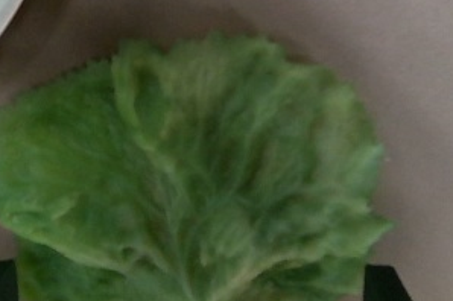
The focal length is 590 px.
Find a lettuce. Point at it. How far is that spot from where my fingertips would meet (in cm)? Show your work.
Where the fingertips would meet: pixel (195, 279), depth ≈ 16.4 cm
Lettuce: pixel (181, 190), depth ≈ 17.2 cm
Ahead = object depth − fingertip depth = 17.2 − 16.4 = 0.8 cm
Right of the fingertips ≈ -0.5 cm
Down from the fingertips ≈ -2.3 cm
Straight-line distance = √(ahead² + right² + down²) = √(0.8² + (-0.5)² + (-2.3)²) = 2.5 cm
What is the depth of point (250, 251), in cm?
17.1
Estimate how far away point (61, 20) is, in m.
0.172
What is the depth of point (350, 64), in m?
0.174
